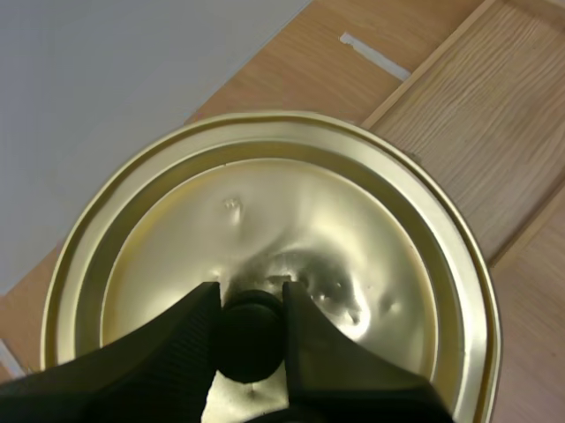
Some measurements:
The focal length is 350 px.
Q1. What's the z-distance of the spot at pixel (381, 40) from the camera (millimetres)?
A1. 347

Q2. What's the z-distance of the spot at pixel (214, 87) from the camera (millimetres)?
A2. 358

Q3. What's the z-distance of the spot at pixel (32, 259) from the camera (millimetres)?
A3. 332

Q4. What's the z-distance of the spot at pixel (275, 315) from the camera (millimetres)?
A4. 113

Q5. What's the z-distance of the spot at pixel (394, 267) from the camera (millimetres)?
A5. 138

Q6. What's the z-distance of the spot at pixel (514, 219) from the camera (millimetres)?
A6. 274

